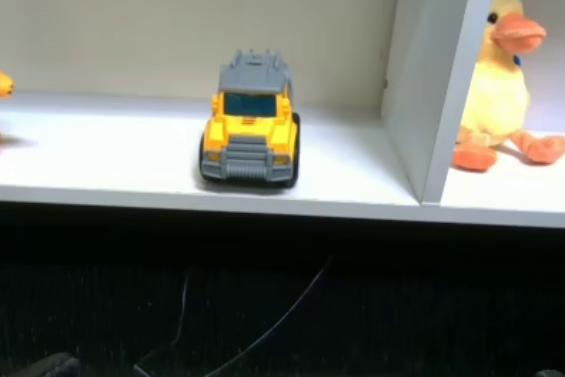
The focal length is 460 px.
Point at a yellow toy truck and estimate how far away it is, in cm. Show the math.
Position in the image: (250, 142)
Edge pixels: (212, 113), (298, 121)
Apparent size = √((298 − 212)² + (121 − 113)²) = 86 px
True size ≈ 5.3 cm
Depth = focal length × true size ÷ apparent size = 460 × 5.3 ÷ 86 = 28.3 cm
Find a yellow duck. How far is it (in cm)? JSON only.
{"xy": [512, 34], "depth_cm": 32.0}
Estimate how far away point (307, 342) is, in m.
0.316
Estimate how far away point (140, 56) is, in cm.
43.2
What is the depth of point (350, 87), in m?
0.439
